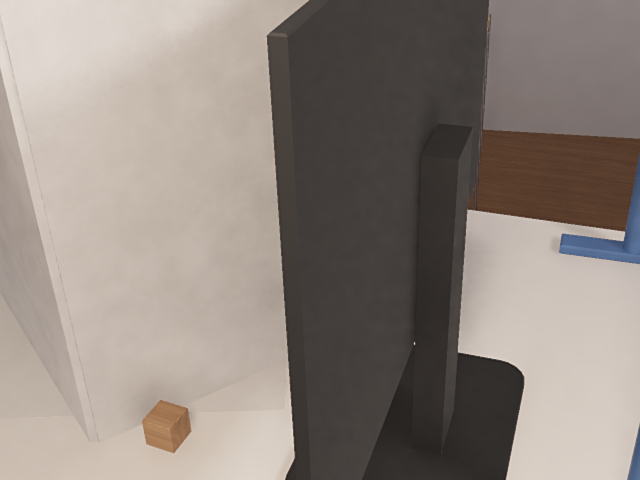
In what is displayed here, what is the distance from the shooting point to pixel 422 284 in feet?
2.006

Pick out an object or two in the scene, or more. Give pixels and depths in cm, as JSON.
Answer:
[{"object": "block", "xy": [166, 426], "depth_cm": 70.4}]

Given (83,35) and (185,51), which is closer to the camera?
(83,35)

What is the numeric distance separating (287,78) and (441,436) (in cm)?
44.9

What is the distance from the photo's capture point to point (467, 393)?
0.754 metres

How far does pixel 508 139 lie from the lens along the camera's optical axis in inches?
131.29

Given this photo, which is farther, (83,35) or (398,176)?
(83,35)

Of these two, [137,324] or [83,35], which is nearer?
[83,35]

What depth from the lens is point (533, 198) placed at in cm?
291.6

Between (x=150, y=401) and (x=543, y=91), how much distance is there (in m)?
2.840

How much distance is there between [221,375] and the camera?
777 millimetres

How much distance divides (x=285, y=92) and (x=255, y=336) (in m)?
0.495

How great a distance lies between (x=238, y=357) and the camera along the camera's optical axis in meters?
0.779

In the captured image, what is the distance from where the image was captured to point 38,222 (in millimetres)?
613

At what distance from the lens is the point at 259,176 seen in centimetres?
70.4

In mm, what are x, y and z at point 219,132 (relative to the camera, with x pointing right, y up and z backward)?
(-80, 85, -663)

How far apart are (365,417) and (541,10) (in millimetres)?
2901

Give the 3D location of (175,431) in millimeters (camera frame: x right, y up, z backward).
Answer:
(-123, -163, -711)
